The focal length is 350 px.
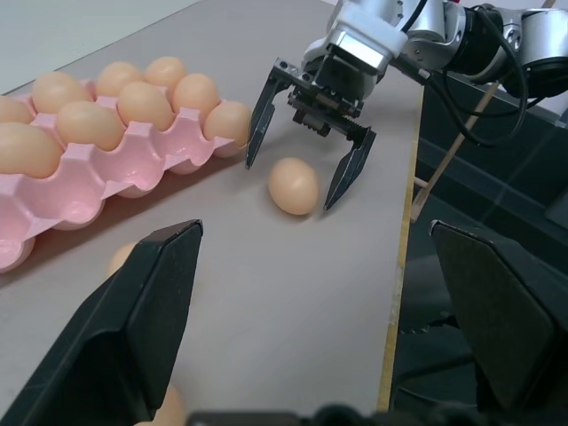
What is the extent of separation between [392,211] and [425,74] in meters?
0.132

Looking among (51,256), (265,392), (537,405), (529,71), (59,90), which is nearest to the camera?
(537,405)

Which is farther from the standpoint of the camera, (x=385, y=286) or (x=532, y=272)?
(x=385, y=286)

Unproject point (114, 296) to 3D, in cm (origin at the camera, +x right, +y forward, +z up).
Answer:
(-3.1, 6.4, -1.5)

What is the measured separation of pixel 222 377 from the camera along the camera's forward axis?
18.3cm

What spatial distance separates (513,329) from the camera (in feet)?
0.220

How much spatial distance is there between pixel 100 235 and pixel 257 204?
0.113m

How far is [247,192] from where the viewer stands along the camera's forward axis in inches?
11.15

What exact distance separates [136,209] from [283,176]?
0.110 metres

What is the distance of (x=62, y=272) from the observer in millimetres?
209

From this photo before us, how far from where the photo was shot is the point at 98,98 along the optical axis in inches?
10.78

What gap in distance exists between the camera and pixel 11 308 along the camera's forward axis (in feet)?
0.621

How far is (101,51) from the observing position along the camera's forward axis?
39.4 centimetres

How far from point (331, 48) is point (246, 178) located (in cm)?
12.1

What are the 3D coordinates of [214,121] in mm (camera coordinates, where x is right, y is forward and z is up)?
(-56, 279, 75)

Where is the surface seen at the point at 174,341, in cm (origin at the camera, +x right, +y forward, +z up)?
(-2.5, 7.9, -2.9)

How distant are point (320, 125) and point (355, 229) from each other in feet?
0.298

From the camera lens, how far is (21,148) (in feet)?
0.701

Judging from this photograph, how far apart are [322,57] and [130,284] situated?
235 millimetres

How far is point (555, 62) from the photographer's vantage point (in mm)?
309

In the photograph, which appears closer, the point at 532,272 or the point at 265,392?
the point at 532,272

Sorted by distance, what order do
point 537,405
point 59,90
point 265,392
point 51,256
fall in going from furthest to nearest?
1. point 59,90
2. point 51,256
3. point 265,392
4. point 537,405

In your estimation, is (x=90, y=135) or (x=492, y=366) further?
(x=90, y=135)
